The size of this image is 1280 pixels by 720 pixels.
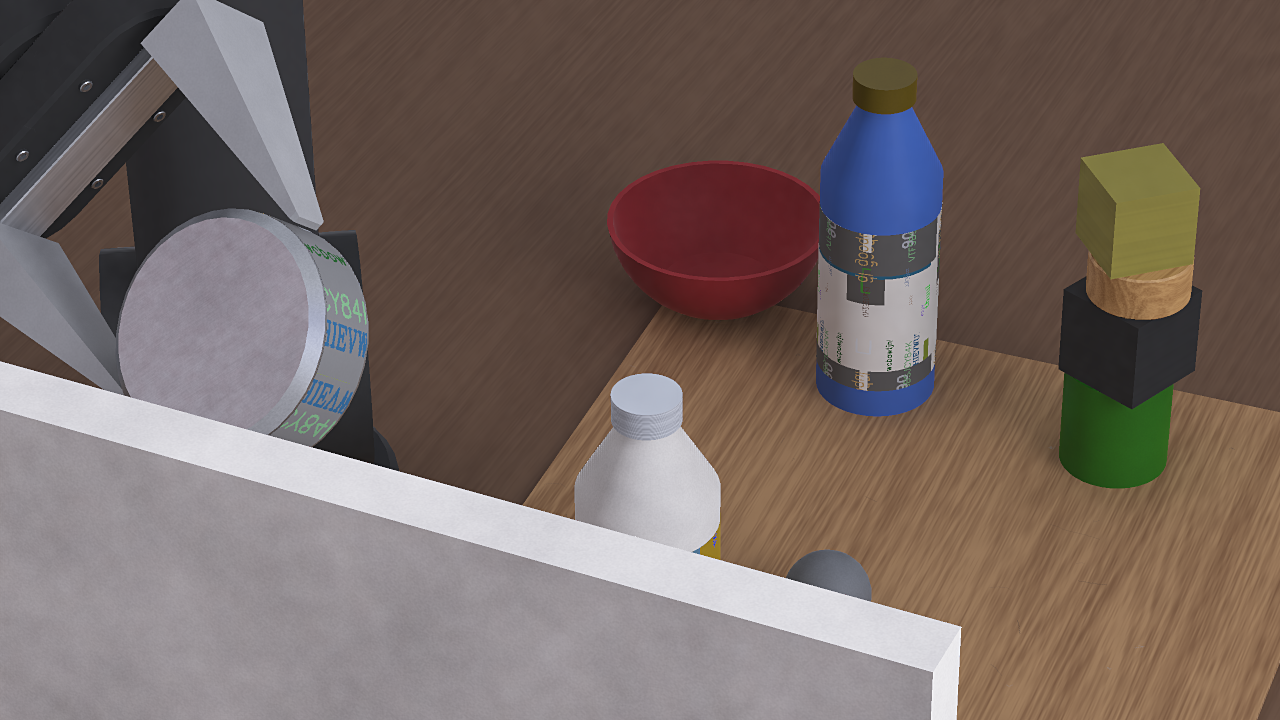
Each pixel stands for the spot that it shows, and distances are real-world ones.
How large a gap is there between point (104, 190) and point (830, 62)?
0.415 m

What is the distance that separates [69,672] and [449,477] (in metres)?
0.694

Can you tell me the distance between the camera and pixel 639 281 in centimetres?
185.0

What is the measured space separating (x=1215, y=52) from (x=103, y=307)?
0.745 meters

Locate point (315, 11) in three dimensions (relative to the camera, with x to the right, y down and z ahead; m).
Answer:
(-0.187, -0.201, 2.141)

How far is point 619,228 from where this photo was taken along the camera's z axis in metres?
1.881

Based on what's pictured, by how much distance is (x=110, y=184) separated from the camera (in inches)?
78.29

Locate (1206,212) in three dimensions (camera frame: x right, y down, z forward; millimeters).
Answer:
(299, -78, 1956)

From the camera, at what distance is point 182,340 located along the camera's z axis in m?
1.250

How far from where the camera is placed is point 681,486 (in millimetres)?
1550

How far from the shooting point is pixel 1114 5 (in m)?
2.138

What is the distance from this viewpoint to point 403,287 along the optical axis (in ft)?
6.247

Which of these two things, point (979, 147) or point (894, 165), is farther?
point (979, 147)

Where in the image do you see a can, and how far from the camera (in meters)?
[245,326], 1.239 meters

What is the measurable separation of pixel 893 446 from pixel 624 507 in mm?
267

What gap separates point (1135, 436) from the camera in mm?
1736

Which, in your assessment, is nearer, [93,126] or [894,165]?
[93,126]

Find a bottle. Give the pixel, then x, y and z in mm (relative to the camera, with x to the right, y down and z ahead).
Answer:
[879, 250], at (113, -52, 1748)

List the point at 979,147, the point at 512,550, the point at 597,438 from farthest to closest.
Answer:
the point at 979,147
the point at 597,438
the point at 512,550
